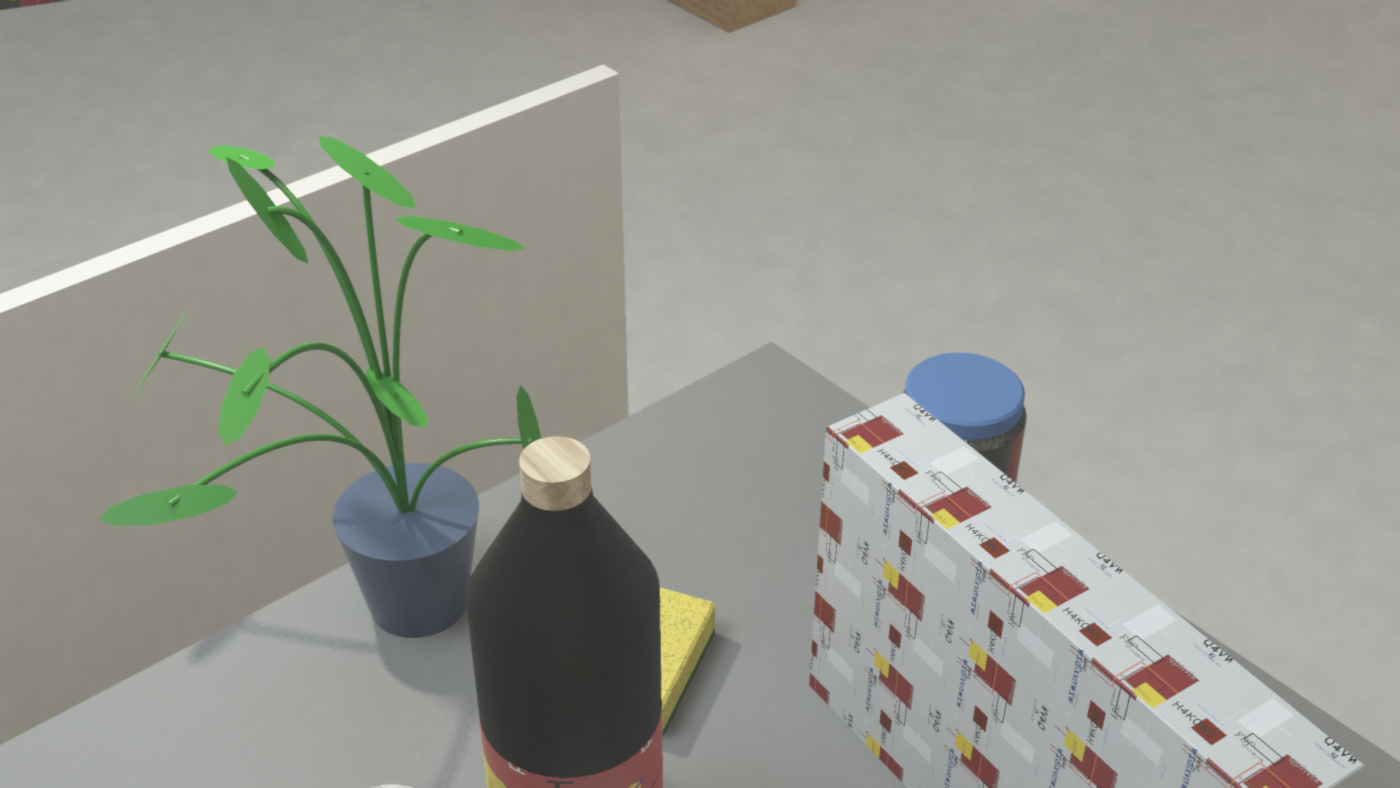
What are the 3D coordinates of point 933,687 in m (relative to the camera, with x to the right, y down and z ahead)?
(0.125, 0.157, 0.896)

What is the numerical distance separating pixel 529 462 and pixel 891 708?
0.33 m

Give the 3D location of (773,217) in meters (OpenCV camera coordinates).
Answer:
(0.116, -0.278, 2.642)

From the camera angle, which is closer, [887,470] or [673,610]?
[887,470]

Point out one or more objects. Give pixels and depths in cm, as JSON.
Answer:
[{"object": "bottle", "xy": [566, 638], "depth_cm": 72.4}]

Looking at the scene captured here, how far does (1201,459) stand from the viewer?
2.18m

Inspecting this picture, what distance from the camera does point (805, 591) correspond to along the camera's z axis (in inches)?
42.80

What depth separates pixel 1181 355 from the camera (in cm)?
236.1

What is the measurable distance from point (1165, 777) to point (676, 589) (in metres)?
0.41

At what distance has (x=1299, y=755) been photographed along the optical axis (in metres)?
0.72

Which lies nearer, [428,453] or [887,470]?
[887,470]

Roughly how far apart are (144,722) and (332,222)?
0.39m

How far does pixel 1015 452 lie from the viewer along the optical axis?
3.502 ft

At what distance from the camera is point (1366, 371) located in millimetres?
2334

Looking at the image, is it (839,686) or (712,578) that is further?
(712,578)

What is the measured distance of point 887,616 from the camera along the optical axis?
2.991 ft

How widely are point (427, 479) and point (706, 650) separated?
205mm

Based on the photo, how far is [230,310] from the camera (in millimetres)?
1193
